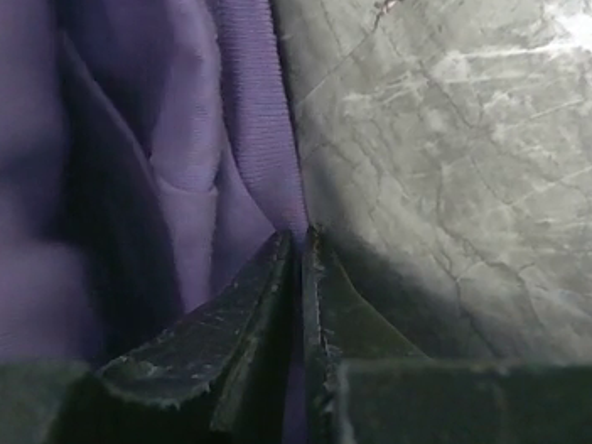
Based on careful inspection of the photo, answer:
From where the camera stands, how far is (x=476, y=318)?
0.12 meters

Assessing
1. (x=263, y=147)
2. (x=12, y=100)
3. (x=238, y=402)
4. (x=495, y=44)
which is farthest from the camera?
(x=263, y=147)

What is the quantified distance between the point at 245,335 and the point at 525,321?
48 mm

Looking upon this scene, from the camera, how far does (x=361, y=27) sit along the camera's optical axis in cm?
11.8

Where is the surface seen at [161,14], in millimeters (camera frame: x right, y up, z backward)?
(-27, 41, -130)

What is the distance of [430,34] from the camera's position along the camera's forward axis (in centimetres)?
10.5

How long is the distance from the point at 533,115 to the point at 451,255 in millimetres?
33

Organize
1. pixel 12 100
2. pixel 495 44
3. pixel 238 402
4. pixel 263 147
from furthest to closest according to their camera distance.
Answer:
pixel 263 147
pixel 12 100
pixel 495 44
pixel 238 402

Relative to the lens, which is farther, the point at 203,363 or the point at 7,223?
the point at 7,223

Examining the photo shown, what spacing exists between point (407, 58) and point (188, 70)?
0.04 meters

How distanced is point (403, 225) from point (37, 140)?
7.1cm

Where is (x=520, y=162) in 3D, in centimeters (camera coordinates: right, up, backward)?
(3.4, 0.9, -9.9)

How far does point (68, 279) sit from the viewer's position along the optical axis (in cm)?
12.1

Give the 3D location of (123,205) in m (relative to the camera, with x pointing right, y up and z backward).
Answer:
(-0.038, 0.004, -0.147)

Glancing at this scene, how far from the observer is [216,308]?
0.10 meters

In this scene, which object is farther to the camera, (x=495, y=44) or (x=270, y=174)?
(x=270, y=174)

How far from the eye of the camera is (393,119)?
11.9 centimetres

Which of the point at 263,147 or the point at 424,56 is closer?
the point at 424,56

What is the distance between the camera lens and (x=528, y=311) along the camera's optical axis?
10.8 cm

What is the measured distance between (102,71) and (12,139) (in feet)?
0.11

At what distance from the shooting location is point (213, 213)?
0.470 feet

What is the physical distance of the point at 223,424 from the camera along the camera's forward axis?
0.06 m
